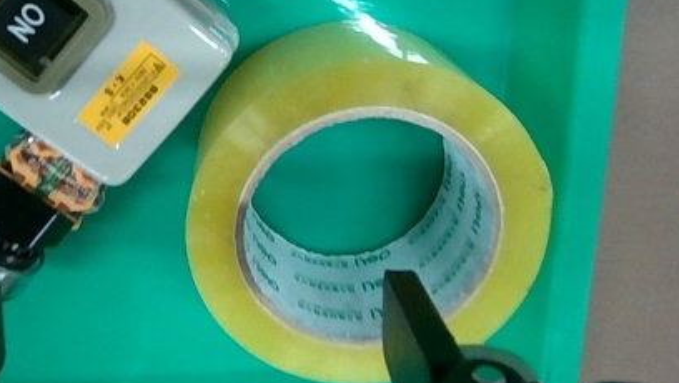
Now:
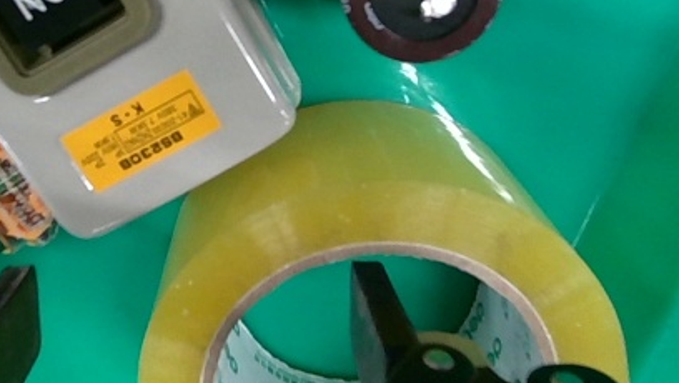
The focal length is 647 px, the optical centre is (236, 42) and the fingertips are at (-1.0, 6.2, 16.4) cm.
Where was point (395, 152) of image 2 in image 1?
[321, 52]
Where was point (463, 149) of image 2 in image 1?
[378, 36]
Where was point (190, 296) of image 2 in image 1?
[206, 202]
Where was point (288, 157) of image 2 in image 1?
[248, 84]
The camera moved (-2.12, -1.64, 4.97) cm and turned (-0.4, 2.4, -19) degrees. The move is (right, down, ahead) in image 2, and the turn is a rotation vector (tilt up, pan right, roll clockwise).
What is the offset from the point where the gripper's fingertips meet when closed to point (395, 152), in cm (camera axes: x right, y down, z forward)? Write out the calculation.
Same point in image 1: (321, 52)
Lens distortion: small
Without the rotation = (321, 52) rotated by (0.4, -2.4, 19) degrees = (287, 70)
Parallax in x = 287 - 395 = -108 px
Pixels from centre = 287 - 236 = 51 px
Depth = (focal length * move right - pixels from centre * move ahead) / parallax = (647 * (-2.12) - 51 * 4.97) / (-108) = (-1371.64 - 253.47) / (-108) = -1625.11 / (-108) = 15.0 cm
Right of the camera = (x - centre x) * depth / focal length = (395 - 236) * 15.0 / 647 = 3.7 cm
Down from the camera = (y - centre y) * depth / focal length = (152 - 42) * 15.0 / 647 = 2.6 cm
From the fingertips = (right, down, depth) - fingertips = (3.7, 2.6, 15.0) - (-1.0, 6.2, 16.4) = (4.7, -3.6, -1.4) cm
Between the fingers? no
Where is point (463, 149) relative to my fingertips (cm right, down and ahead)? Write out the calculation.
Same point in image 1: (378, 36)
Lens distortion: small
Without the rotation = (378, 36) rotated by (0.4, -2.4, 19) degrees = (345, 73)
Parallax in x = 345 - 463 = -118 px
Pixels from centre = 345 - 236 = 109 px
Depth = (focal length * move right - pixels from centre * move ahead) / parallax = (647 * (-2.12) - 109 * 4.97) / (-118) = (-1371.64 - 541.73) / (-118) = -1913.37 / (-118) = 16.2 cm
Right of the camera = (x - centre x) * depth / focal length = (463 - 236) * 16.2 / 647 = 5.7 cm
Down from the camera = (y - centre y) * depth / focal length = (149 - 42) * 16.2 / 647 = 2.7 cm
From the fingertips = (right, down, depth) - fingertips = (5.7, 2.7, 16.2) - (-1.0, 6.2, 16.4) = (6.7, -3.5, -0.2) cm
Between the fingers? no
